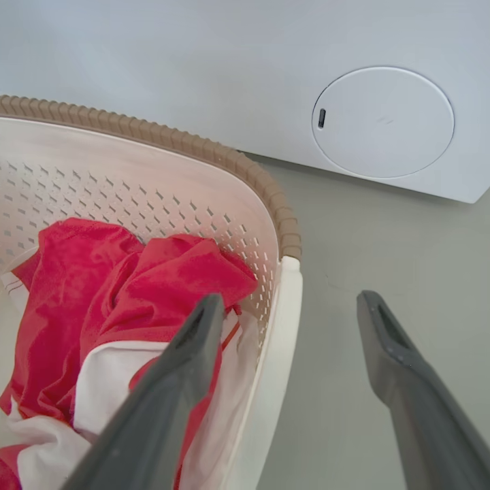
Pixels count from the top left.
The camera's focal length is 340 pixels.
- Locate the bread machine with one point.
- I can't spot any bread machine.
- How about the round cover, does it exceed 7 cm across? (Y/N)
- Y
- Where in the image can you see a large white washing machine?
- [257, 68]
